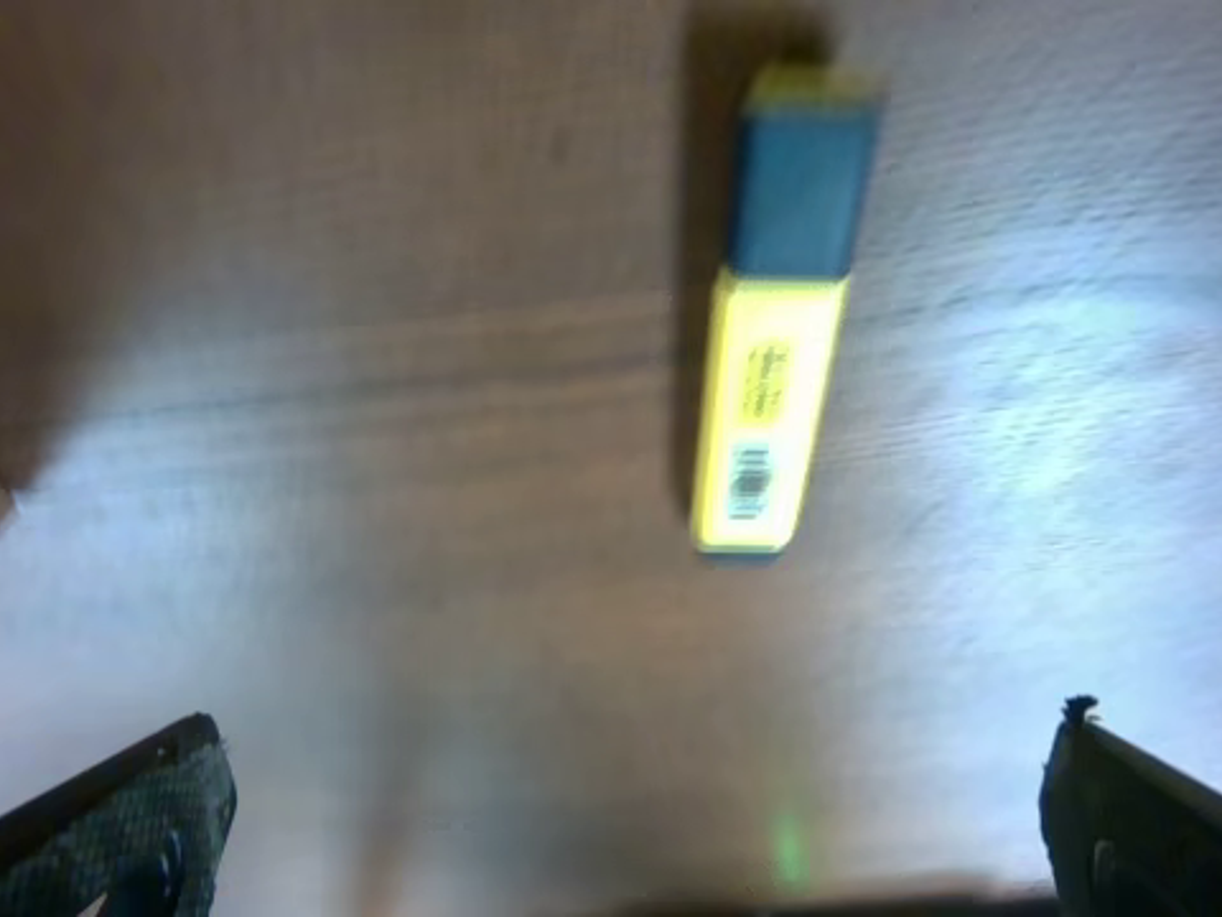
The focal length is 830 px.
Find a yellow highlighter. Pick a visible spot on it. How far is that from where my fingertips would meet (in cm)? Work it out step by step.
Where the fingertips would meet: pixel (637, 759), depth ≈ 9.5 cm
Yellow highlighter: pixel (813, 105), depth ≈ 13.7 cm
Ahead = object depth − fingertip depth = 13.7 − 9.5 = 4.2 cm
Right of the fingertips ≈ 2.9 cm
Down from the fingertips ≈ -9.3 cm
Total distance = √(ahead² + right² + down²) = √(4.2² + 2.9² + (-9.3)²) = 10.6 cm
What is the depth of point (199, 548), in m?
0.232
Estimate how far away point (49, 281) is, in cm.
17.8
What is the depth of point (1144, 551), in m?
0.229
